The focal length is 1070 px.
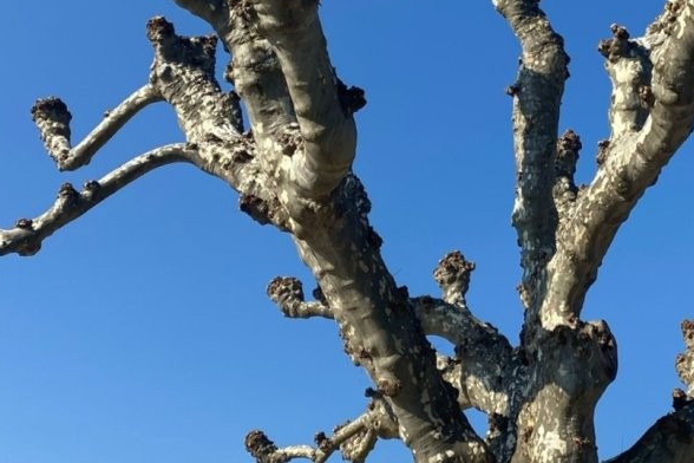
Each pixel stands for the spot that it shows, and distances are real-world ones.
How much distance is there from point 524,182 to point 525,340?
5.60 ft

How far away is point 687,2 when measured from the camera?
5.01m

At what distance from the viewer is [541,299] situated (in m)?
6.98

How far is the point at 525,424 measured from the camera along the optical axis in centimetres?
616

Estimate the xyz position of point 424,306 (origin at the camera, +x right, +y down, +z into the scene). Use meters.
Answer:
(0.56, 0.53, 7.79)

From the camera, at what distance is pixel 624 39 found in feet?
24.4

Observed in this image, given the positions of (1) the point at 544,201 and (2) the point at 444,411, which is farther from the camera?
(1) the point at 544,201

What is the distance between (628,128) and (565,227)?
0.91 metres

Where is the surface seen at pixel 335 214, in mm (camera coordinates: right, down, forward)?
(-56, -103, 6144)

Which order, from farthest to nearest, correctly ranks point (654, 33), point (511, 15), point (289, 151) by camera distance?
point (511, 15) > point (654, 33) > point (289, 151)

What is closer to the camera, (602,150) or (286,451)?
(602,150)

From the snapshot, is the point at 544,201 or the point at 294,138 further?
the point at 544,201

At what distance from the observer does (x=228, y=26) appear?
22.0ft

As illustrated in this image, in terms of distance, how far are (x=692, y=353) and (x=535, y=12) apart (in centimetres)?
316

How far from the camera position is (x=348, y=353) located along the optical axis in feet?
21.8

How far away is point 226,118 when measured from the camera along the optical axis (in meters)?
8.04

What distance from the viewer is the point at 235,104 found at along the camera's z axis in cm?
824

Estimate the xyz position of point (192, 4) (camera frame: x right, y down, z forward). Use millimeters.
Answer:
(-925, -1383, 6570)

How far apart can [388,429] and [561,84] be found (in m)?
3.07

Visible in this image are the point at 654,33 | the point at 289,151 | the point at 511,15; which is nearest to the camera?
the point at 289,151

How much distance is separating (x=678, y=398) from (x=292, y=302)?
3.48 m

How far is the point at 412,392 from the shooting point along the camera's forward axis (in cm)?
646

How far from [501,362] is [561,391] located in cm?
128
